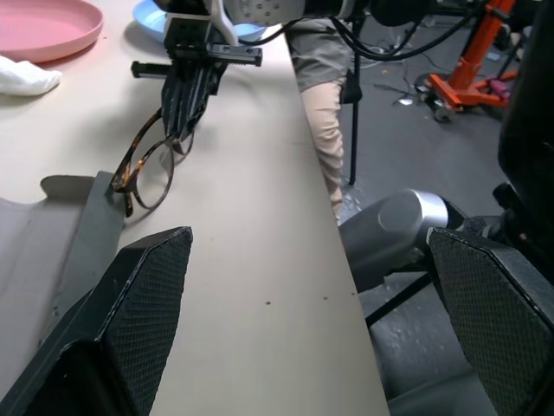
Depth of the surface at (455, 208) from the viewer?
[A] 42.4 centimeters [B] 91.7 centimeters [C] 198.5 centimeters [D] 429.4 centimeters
[A] 42.4 centimeters
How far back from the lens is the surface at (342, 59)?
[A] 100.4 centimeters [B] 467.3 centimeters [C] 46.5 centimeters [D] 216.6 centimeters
[A] 100.4 centimeters
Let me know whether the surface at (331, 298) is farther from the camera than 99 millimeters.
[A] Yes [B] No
[A] Yes
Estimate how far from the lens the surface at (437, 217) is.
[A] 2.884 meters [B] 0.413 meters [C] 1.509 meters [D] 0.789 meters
[B] 0.413 meters
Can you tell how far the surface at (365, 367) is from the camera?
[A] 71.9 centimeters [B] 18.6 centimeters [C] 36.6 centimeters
[B] 18.6 centimeters
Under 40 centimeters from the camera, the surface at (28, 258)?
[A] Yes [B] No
[A] Yes
